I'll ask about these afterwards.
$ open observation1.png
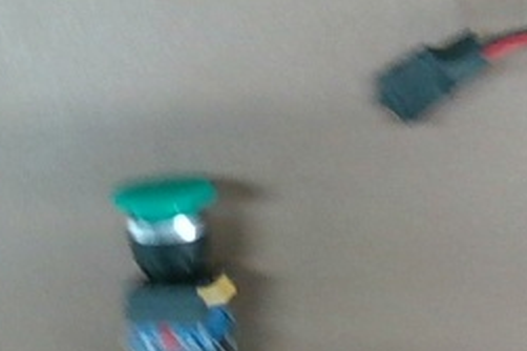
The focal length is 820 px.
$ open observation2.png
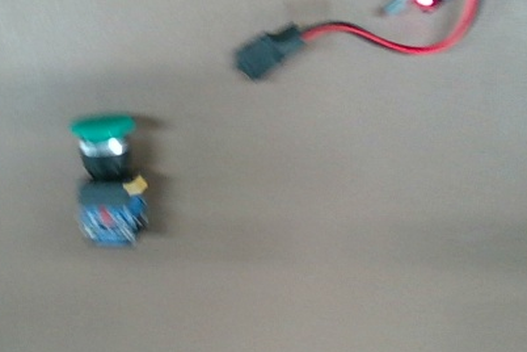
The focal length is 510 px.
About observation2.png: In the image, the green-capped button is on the left.
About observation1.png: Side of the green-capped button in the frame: left.
